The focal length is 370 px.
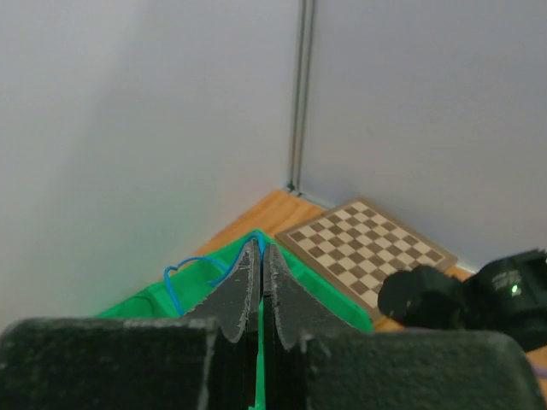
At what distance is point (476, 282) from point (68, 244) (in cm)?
55.6

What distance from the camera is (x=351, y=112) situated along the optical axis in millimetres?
883

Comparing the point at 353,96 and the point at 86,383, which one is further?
the point at 353,96

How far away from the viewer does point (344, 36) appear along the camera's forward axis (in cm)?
80.4

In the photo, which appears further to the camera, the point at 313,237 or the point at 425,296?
the point at 313,237

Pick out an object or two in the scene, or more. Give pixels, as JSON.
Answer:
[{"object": "blue cable", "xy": [173, 295]}]

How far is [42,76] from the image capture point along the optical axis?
0.438 meters

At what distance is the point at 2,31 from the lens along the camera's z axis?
38.9 centimetres

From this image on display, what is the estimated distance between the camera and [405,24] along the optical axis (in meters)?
0.726

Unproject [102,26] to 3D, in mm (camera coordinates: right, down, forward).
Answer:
(-222, -233, 475)

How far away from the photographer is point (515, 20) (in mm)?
626

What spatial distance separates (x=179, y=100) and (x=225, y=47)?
13.5cm

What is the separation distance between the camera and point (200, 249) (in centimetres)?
83.4

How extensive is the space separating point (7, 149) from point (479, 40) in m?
0.766

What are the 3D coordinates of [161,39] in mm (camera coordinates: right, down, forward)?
(-169, -250, 555)

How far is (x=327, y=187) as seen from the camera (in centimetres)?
103.7

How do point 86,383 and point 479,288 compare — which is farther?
point 479,288

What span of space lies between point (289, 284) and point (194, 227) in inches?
28.38
